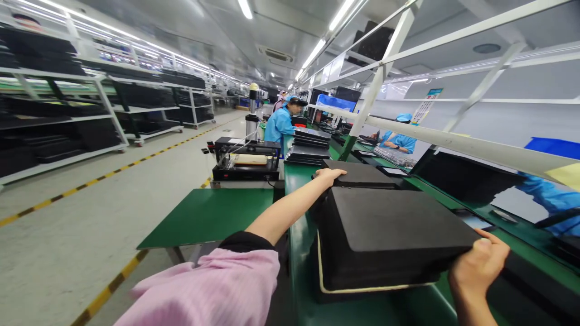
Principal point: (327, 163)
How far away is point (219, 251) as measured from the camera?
17.3 centimetres

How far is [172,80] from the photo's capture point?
2186mm

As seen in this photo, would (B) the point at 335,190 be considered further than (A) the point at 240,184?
No

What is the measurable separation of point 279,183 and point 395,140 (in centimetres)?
186.9

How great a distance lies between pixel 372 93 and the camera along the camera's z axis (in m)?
0.683

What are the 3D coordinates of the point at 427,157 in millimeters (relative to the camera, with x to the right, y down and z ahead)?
(828, -64, 1195)

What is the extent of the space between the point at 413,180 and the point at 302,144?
36.61 inches

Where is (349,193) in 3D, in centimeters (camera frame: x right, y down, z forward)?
(4.4, 8.0, 28.9)

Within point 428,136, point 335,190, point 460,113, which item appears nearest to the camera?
point 335,190

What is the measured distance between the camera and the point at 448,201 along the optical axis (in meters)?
0.896

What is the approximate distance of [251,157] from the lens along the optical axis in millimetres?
974

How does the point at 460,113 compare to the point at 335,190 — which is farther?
the point at 460,113

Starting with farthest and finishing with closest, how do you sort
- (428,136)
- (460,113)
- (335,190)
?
(460,113)
(428,136)
(335,190)

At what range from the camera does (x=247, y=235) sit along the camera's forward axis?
0.196 m

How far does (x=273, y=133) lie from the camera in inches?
64.19

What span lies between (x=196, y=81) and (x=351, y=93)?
2.783 meters

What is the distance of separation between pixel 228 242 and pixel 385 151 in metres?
1.686

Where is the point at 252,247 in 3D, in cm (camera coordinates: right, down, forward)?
(-9.3, 13.8, 17.8)

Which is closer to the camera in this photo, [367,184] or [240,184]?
[367,184]

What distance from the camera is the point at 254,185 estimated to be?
0.994m

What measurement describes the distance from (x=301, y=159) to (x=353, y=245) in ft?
2.683

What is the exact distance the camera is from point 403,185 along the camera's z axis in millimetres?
1047

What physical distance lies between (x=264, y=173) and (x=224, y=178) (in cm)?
22.0
